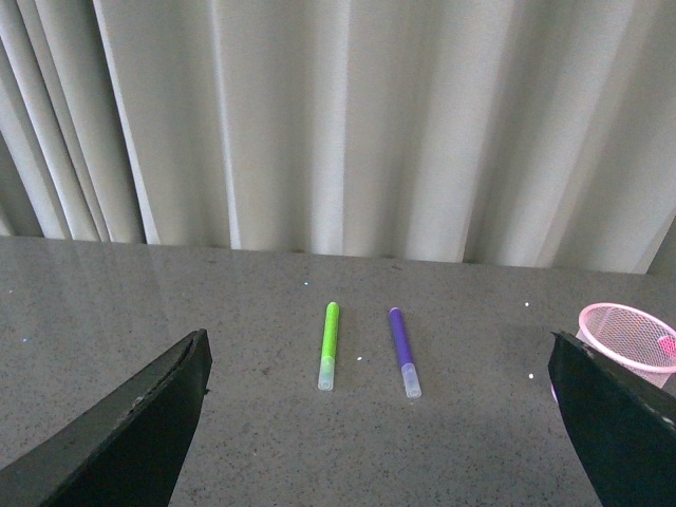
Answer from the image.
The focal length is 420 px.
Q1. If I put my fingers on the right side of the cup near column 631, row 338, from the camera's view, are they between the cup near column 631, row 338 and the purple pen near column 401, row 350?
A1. No

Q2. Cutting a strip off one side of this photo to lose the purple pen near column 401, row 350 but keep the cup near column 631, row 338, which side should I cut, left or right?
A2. Left

